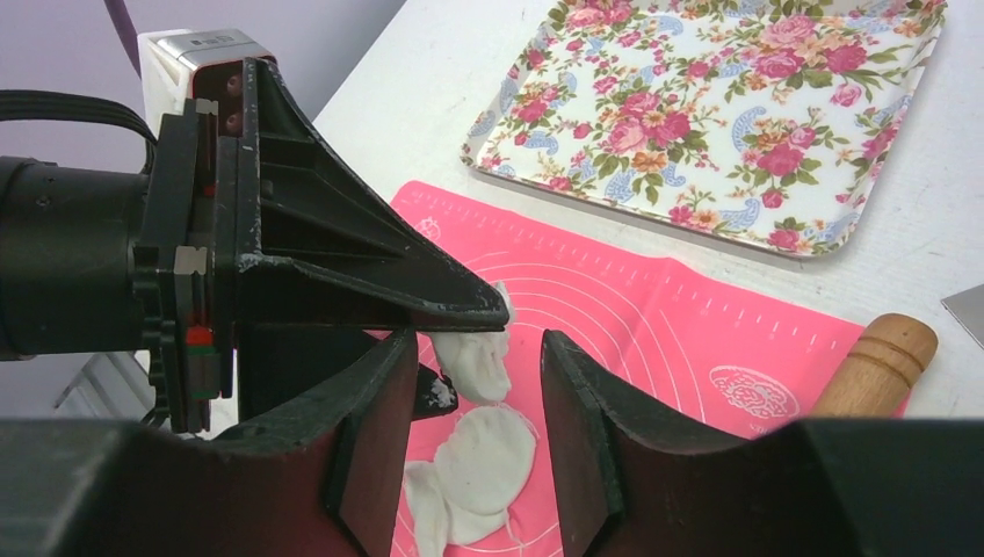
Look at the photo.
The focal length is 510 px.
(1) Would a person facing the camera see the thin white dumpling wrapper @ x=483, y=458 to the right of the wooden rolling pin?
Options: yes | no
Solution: yes
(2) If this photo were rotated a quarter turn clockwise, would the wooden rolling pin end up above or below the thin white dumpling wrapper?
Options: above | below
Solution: below
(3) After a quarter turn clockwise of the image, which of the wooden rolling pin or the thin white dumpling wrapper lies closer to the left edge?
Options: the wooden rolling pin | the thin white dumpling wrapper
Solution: the thin white dumpling wrapper
